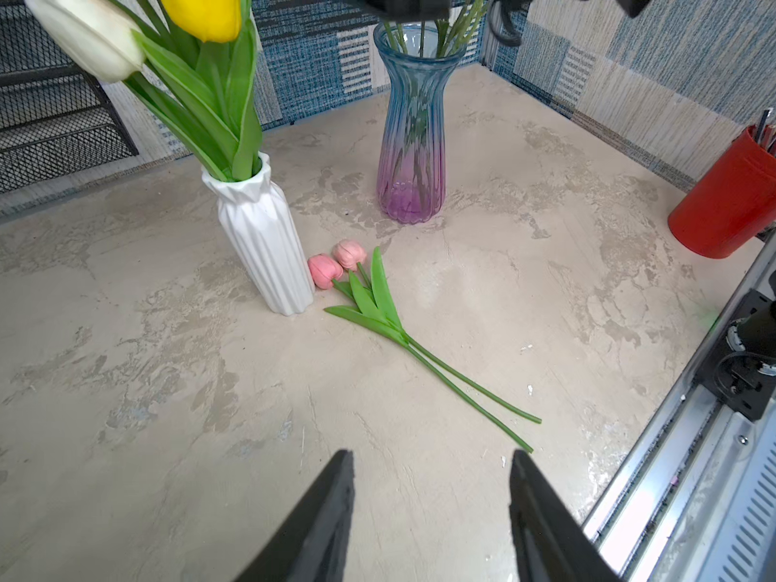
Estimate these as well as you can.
Which side of the photo is the bloom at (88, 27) on, left or right?
=> Left
To tow the bloom over to the yellow tulip at (208, 19), which way should the robot drag it, left or right?
=> Right
Would the white vase appear on the left or right if this photo were shown mirrored?
=> Right
Which of the white vase or the yellow tulip at (208, 19) could a straight wire from the camera reach only using the longer length?
=> The white vase
If both were identical tools, which would look smaller to this wrist camera, the bloom or the white vase?
=> The white vase
